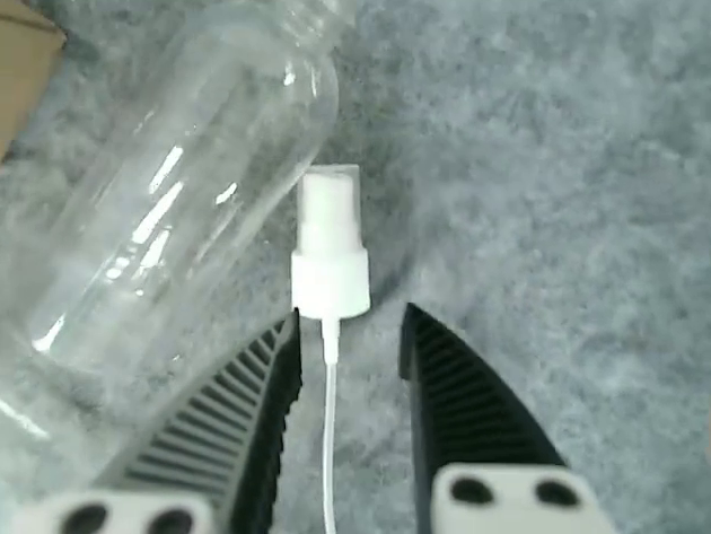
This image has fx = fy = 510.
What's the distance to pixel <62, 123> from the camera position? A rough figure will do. 0.16 m
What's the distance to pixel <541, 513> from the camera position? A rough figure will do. 0.07 m
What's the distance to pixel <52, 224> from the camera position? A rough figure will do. 0.17 m
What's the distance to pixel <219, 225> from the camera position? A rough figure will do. 0.16 m
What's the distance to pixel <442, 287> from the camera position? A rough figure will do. 0.17 m
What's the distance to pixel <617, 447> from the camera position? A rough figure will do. 0.18 m
